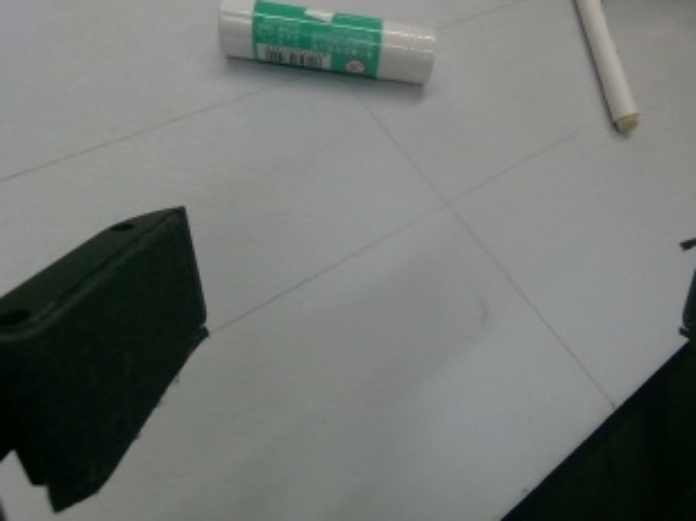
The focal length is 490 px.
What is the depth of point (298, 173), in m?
0.203
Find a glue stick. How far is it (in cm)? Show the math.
Position in the image: (311, 39)
Edges: (218, 24), (433, 56)
Apparent size = √((433 - 218)² + (56 - 24)²) = 217 px
True size ≈ 9.5 cm
Depth = focal length · true size / apparent size = 490 · 9.5 / 217 = 21.5 cm
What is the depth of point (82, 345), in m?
0.061
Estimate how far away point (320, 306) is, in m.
0.179
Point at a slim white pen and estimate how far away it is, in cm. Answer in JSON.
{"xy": [622, 107], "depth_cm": 25.7}
